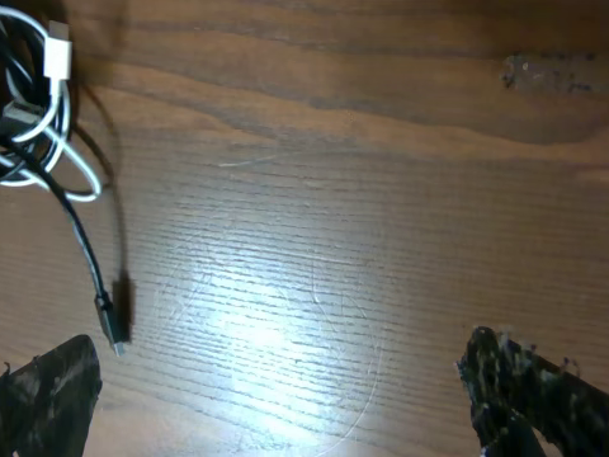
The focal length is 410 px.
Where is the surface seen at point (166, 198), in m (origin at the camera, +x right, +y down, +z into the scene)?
(-0.077, -0.017, 0.224)

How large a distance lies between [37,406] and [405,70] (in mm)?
187

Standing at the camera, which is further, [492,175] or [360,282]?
[360,282]

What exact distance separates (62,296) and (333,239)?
0.575 feet

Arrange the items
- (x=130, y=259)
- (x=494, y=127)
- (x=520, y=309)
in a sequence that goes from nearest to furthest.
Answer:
(x=494, y=127)
(x=520, y=309)
(x=130, y=259)

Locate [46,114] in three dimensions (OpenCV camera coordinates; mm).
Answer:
(-137, -60, 206)

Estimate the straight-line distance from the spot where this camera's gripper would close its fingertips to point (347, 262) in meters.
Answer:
0.131

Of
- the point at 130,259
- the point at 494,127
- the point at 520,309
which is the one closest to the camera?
the point at 494,127

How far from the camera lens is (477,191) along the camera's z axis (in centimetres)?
20.3

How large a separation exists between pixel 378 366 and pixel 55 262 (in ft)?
0.670

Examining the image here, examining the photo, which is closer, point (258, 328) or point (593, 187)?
point (593, 187)

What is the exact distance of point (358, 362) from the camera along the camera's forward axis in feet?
0.770

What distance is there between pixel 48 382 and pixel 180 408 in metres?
0.201

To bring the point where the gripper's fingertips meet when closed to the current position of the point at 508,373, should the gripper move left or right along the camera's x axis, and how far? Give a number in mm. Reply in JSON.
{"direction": "right", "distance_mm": 50}

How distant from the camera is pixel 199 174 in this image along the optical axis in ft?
0.715

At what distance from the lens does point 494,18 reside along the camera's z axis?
18.4 cm

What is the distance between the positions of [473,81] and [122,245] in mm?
204

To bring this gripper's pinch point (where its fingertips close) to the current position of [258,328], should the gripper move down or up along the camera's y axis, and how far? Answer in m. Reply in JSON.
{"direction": "down", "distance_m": 0.023}

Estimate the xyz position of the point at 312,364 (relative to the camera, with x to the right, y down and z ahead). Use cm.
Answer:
(0.4, 7.9, 23.9)

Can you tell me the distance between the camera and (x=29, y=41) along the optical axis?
0.202 m

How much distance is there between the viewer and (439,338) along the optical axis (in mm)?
225

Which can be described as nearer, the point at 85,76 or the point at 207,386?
the point at 85,76

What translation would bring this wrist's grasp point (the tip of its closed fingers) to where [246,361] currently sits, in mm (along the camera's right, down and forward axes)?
(-27, 45, 149)

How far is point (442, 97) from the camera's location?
0.194 metres

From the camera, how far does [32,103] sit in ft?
0.690

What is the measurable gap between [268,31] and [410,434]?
0.232 metres

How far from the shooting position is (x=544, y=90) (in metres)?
0.189
